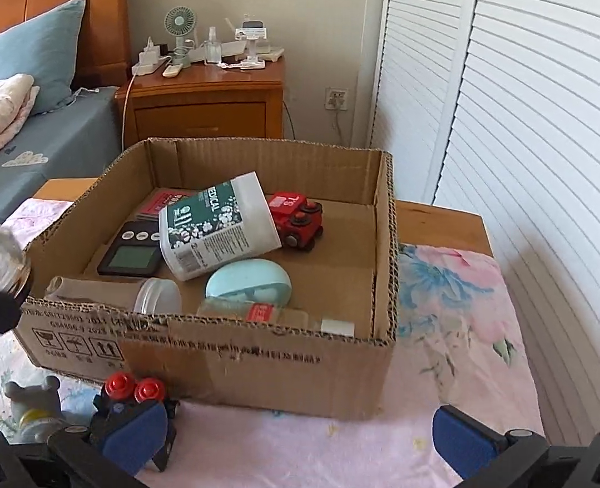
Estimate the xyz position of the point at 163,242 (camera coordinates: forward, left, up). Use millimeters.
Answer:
(289, 99, 3)

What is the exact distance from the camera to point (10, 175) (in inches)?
28.50

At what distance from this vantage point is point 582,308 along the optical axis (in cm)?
35.9

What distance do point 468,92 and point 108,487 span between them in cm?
72.5

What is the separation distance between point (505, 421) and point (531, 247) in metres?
0.304

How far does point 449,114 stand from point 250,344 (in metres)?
0.667

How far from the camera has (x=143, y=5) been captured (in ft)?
3.965

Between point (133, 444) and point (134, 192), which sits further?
point (134, 192)

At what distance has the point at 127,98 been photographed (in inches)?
41.14

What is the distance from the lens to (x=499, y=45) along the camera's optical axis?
1.692ft

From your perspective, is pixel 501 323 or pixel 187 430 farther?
pixel 501 323

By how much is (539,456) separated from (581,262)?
1.275 ft

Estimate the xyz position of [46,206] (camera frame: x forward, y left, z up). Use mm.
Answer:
(440, 307, 57)

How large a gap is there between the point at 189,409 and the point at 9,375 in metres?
0.156

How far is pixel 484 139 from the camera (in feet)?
1.946

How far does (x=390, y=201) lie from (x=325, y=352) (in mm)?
149

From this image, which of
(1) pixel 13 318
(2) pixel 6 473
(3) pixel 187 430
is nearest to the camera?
(2) pixel 6 473

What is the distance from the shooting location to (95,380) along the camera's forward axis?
0.250m

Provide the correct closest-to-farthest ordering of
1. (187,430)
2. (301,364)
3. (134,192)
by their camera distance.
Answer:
(301,364)
(187,430)
(134,192)

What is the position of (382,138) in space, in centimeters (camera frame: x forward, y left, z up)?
(136.3, -27.7, 36.4)

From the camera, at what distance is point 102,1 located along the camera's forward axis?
3.420ft

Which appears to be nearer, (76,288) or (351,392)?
(351,392)

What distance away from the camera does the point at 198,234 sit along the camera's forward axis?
28.5 centimetres
